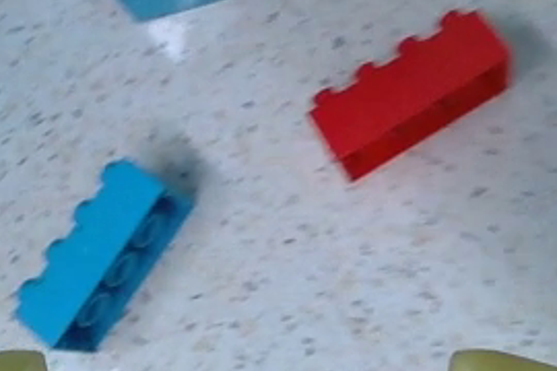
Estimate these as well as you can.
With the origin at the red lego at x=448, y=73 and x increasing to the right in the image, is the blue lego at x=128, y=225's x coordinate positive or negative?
negative

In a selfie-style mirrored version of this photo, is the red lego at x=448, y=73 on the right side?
no

